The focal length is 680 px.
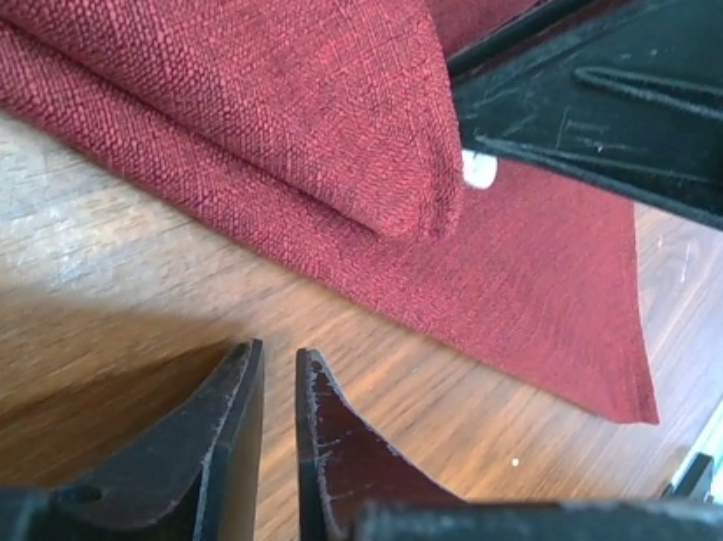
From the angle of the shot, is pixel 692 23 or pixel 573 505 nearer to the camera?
pixel 573 505

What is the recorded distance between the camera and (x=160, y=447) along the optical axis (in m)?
0.091

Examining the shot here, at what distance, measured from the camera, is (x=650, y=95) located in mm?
151

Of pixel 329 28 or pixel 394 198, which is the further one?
pixel 394 198

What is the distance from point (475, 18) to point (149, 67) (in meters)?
0.123

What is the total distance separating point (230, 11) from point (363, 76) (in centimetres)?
3.6

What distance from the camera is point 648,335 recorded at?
15.51 inches

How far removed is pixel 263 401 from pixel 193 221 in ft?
0.157

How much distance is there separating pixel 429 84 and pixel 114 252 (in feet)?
0.250

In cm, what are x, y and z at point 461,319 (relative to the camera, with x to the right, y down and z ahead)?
(3.0, 1.5, 21.1)

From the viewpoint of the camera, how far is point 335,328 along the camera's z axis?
0.572 ft

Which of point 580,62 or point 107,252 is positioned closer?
point 107,252

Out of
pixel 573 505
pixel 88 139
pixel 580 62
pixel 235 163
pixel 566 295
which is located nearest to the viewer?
pixel 573 505

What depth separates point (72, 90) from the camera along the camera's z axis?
100 mm

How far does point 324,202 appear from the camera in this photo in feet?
0.463

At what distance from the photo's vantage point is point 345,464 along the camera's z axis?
0.088 m

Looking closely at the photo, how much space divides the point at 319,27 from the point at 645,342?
31.9 cm

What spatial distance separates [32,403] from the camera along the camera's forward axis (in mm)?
114

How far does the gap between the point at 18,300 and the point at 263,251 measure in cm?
5.0

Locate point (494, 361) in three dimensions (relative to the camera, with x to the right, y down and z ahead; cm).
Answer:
(4.4, 3.0, 23.3)

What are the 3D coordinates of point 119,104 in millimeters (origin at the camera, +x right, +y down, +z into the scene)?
(-39, -27, 107)

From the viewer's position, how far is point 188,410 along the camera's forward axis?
0.349 feet

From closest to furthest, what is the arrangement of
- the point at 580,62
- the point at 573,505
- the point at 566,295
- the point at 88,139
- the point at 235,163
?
1. the point at 573,505
2. the point at 88,139
3. the point at 235,163
4. the point at 580,62
5. the point at 566,295
